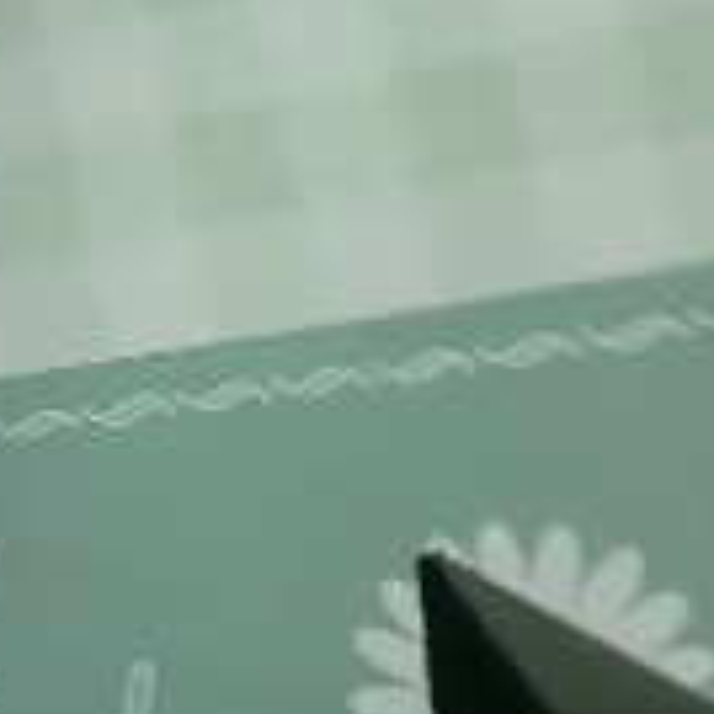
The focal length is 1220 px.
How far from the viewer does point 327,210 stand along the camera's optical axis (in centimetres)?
43.4

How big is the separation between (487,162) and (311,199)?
6.1 cm

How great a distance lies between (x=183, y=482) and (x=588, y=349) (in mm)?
147

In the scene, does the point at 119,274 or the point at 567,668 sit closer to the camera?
the point at 567,668

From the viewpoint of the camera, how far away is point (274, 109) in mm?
435

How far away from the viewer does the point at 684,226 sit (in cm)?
42.6

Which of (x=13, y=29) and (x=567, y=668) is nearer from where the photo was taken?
(x=567, y=668)

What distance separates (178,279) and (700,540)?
0.645 ft

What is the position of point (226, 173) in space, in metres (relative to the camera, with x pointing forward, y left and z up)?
(0.435, 0.047, 0.066)

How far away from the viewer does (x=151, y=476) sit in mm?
436

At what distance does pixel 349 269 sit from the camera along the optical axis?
1.421 feet

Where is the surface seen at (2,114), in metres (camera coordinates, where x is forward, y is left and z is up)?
(0.440, 0.131, 0.090)

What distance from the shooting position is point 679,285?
1.395ft

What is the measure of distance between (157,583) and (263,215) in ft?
0.451

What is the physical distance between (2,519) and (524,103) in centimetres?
23.8

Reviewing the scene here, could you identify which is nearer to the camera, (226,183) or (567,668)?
(567,668)

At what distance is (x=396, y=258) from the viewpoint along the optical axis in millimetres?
432

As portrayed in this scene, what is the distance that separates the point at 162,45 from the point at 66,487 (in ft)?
0.542

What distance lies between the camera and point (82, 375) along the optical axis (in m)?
0.438

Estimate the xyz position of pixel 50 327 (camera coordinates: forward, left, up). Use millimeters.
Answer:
(439, 112, 11)

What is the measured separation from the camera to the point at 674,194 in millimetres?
426
